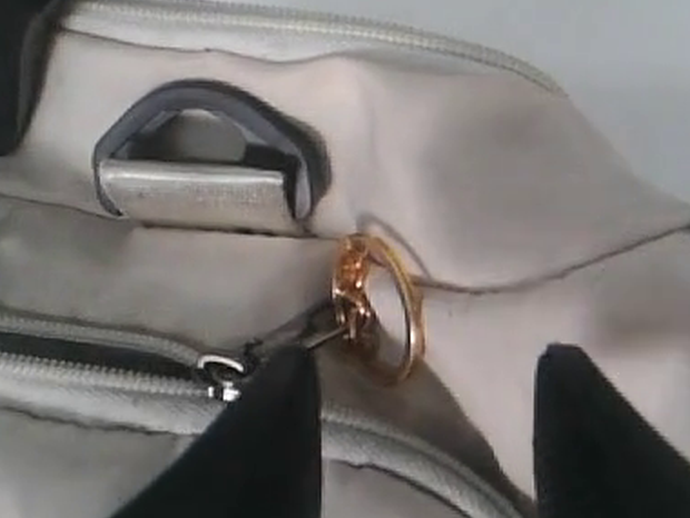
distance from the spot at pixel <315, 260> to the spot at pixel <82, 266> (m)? 0.048 meters
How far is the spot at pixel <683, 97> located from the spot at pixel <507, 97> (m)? 0.221 meters
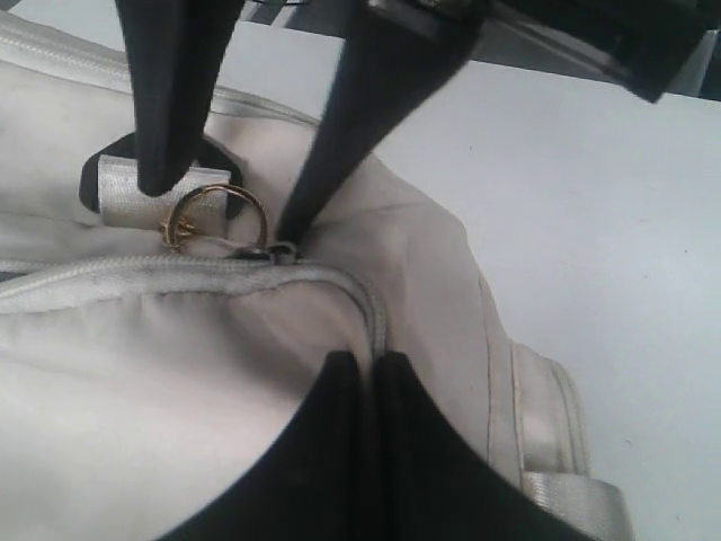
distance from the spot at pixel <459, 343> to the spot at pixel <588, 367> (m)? 0.208 meters
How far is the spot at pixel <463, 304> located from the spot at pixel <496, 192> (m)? 0.272 meters
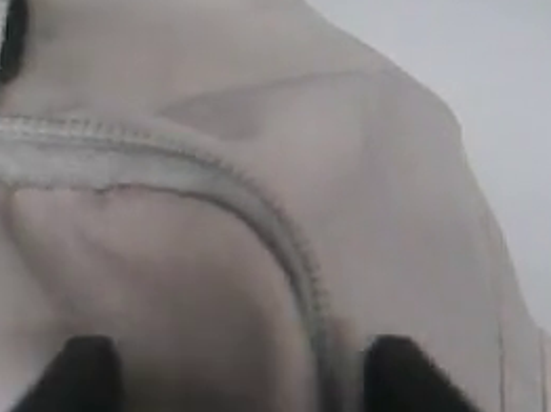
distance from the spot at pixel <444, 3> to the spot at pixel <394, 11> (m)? 0.023 meters
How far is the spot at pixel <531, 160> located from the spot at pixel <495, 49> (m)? 0.058 meters
